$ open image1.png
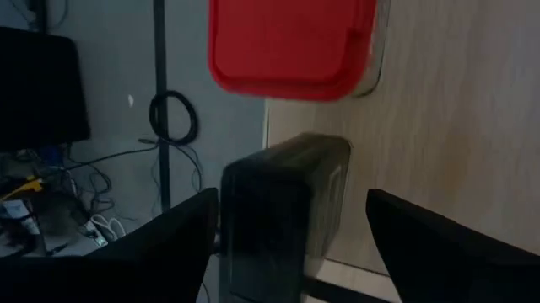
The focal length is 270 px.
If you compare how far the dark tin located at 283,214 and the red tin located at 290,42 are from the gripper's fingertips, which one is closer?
the dark tin

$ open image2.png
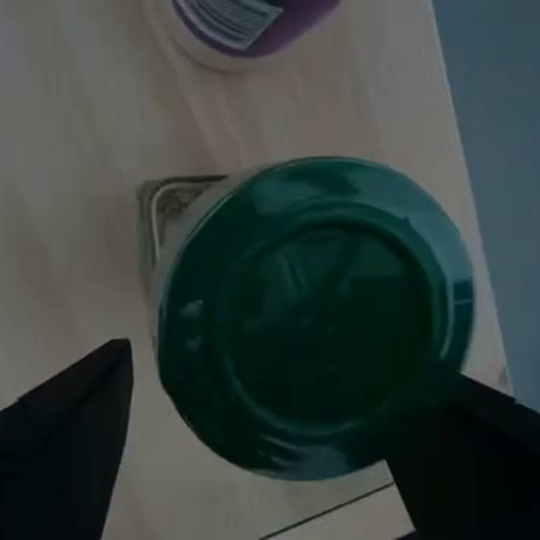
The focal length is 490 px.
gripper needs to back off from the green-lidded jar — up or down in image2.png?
down

